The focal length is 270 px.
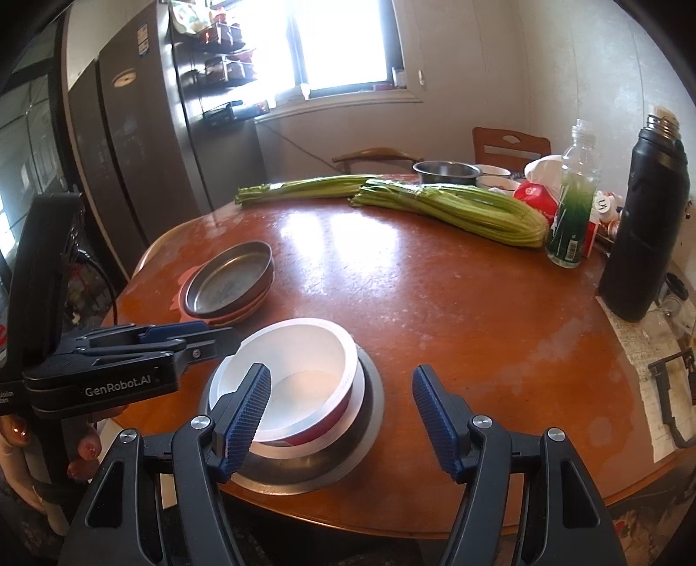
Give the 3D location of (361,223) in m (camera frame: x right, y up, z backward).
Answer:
(0.035, 0.142, -0.495)

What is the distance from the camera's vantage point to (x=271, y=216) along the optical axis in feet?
1.941

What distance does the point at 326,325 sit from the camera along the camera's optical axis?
0.198 m

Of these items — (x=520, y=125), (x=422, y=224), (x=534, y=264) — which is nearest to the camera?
(x=534, y=264)

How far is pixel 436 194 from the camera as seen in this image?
439mm

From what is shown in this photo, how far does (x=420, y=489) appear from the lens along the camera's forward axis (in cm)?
15.5

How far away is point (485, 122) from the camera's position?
3.446 ft

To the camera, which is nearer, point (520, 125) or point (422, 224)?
point (422, 224)

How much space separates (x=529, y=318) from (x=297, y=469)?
288mm

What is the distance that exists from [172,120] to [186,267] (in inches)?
28.61

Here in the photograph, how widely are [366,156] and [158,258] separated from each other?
1.138 metres

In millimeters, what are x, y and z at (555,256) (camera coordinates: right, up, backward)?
(332, 65, -319)

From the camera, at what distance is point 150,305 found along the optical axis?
15.03 inches

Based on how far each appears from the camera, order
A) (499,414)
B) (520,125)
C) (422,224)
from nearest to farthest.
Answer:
(499,414) < (422,224) < (520,125)

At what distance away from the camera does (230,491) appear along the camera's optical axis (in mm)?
164

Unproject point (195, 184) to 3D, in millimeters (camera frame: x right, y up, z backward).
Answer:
(-595, 455, -889)

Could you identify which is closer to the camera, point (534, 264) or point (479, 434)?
point (479, 434)

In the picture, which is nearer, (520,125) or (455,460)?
(455,460)

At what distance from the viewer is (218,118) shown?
2.781 feet

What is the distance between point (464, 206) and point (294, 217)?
352mm

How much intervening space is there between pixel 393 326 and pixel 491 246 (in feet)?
0.791

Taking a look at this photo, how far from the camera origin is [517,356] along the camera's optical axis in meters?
0.227

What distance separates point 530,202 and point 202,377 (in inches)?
22.37
